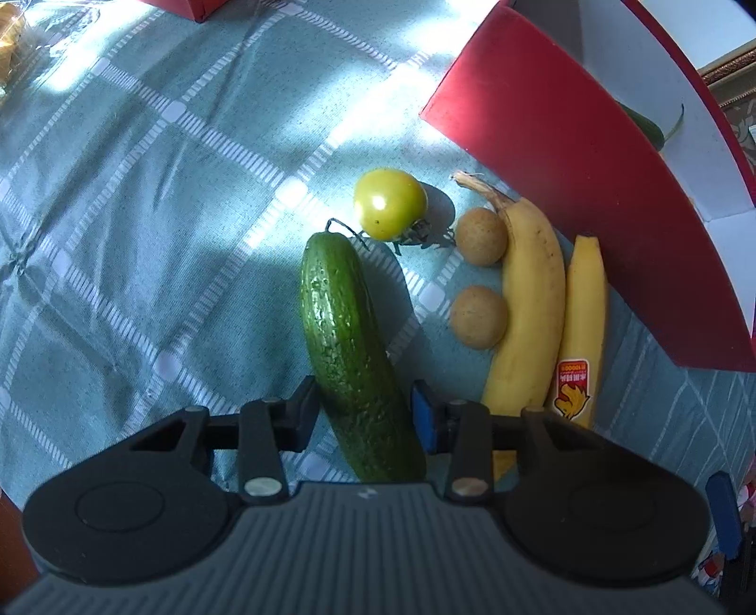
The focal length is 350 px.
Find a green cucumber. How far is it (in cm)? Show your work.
Location: (363, 400)
Edge pixels: (314, 374), (385, 351)
Apparent size = √((385 - 314)² + (374 - 351)²) = 75 px
Actual size ≈ 2.9 cm
Depth = focal length × actual size / apparent size = 350 × 2.9 / 75 = 13.5 cm
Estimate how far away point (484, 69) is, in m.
0.122
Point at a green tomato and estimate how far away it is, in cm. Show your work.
Location: (390, 199)
Edge pixels: (360, 223), (414, 178)
Apparent size = √((414 - 360)² + (223 - 178)²) = 70 px
Actual size ≈ 3.2 cm
Depth = focal length × actual size / apparent size = 350 × 3.2 / 70 = 16.0 cm
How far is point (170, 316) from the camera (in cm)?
15.4
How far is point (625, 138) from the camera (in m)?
0.105
